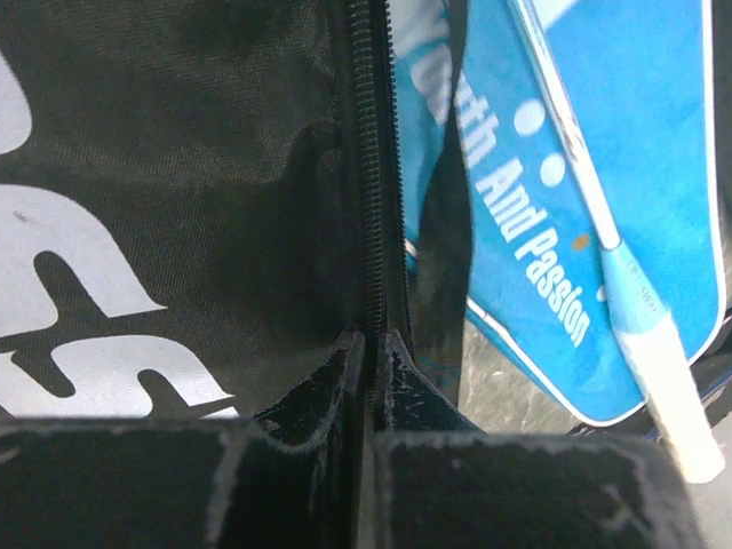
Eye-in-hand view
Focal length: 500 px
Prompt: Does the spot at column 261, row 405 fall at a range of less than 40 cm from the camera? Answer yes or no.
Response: Yes

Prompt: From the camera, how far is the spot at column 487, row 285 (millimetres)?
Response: Estimated at 194 mm.

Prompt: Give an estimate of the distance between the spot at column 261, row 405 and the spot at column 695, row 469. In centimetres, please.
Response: 26.3 cm

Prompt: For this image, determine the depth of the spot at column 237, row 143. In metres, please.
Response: Estimated at 0.142 m.

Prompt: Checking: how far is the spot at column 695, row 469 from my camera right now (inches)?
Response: 11.1 in.

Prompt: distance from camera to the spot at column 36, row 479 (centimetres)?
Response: Roughly 3.3 cm from the viewpoint.

